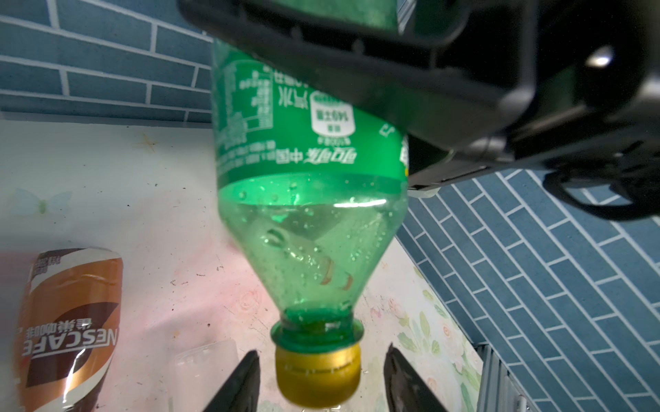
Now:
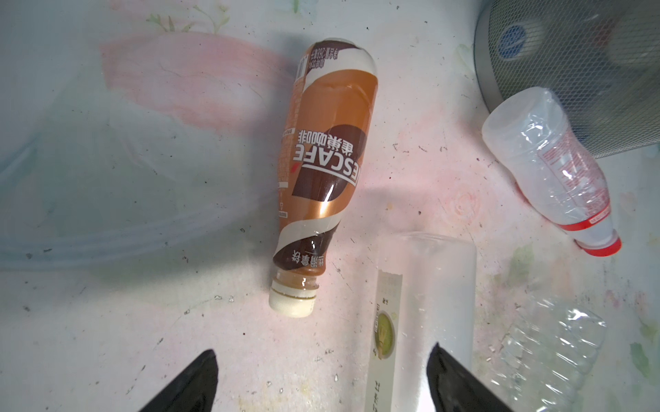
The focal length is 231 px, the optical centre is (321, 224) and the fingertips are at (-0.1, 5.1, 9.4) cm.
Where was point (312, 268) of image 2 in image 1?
out of view
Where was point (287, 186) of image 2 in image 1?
[20, 381]
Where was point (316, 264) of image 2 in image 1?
out of view
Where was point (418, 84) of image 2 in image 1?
[186, 230]
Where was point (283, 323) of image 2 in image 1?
out of view
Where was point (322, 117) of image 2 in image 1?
[52, 309]
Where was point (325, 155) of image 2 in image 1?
[57, 339]
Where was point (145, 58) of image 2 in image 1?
out of view
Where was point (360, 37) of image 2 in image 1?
[120, 215]
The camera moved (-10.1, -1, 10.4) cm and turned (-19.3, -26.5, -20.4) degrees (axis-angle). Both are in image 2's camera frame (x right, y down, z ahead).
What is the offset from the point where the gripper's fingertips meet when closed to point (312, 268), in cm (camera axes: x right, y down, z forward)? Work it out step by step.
Match in image 1: out of view, so can't triangulate
Depth by eye ≈ 15.0 cm
Right of the camera ≈ -0.6 cm
Down from the camera ≈ 2.6 cm
From the fingertips = (right, down, depth) - fingertips = (-0.6, 2.6, 15.0) - (-0.1, 5.1, 9.4) = (-0.5, -2.5, 5.6) cm
Between the fingers? no
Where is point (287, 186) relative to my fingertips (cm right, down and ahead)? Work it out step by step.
Match in image 1: (20, 381)
Lens distortion: small
Corrected for the turn = (20, 381) rotated by (19.3, 26.5, 20.4) degrees = (208, 201)
Parallax in x = 208 - 287 = -79 px
Pixels from centre = 208 - 321 = -113 px
Depth = (focal length * move right - pixels from centre * move ahead) / parallax = (231 * (-10.1) - (-113) * 10.4) / (-79) = (-2333.1 - (-1175.2)) / (-79) = -1157.9 / (-79) = 14.7 cm
Right of the camera ≈ -2.1 cm
Down from the camera ≈ -2.2 cm
From the fingertips = (right, down, depth) - fingertips = (-2.1, -2.2, 14.7) - (-0.1, 5.1, 9.4) = (-2.0, -7.3, 5.3) cm
Between the fingers? no
